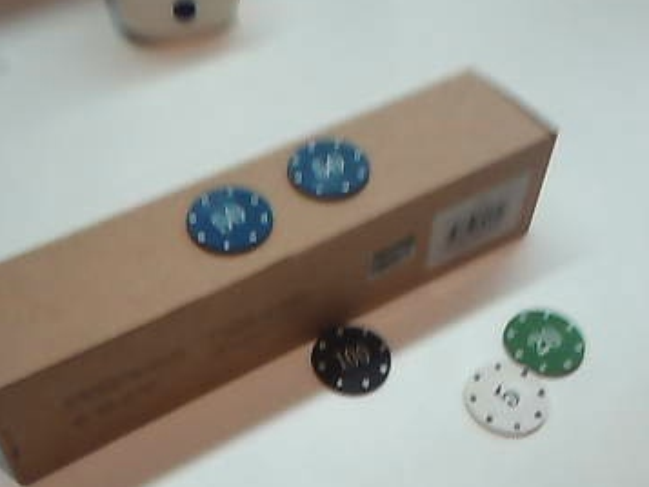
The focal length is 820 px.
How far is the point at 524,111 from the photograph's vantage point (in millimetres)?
423

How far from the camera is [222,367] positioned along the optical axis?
0.377 m

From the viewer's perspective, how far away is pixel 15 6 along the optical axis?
59.0cm

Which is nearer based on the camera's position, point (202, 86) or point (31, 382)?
point (31, 382)

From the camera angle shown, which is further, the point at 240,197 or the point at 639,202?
the point at 639,202

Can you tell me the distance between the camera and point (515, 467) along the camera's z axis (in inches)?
14.39

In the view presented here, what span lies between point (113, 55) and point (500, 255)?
0.956ft

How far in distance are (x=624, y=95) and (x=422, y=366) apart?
0.829 ft

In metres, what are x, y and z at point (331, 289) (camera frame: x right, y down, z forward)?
(0.003, 0.022, 0.387)

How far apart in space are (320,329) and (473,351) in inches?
2.96

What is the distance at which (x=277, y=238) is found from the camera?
1.182 ft

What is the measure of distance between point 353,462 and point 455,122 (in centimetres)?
17.3

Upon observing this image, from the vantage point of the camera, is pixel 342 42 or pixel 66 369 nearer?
pixel 66 369

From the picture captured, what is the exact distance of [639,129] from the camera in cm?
52.1

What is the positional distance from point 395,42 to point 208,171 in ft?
0.571

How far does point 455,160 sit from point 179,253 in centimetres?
13.9

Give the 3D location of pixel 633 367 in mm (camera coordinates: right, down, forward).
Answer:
(147, 60, 404)

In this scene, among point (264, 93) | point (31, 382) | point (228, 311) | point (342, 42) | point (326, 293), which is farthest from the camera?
point (342, 42)

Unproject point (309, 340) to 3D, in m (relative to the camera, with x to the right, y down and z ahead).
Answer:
(-0.007, 0.048, 0.405)

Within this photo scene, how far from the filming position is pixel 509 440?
1.229ft

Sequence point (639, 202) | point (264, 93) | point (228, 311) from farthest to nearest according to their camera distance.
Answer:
point (264, 93), point (639, 202), point (228, 311)

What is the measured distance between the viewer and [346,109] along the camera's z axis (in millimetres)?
526

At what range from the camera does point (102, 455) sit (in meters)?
0.360
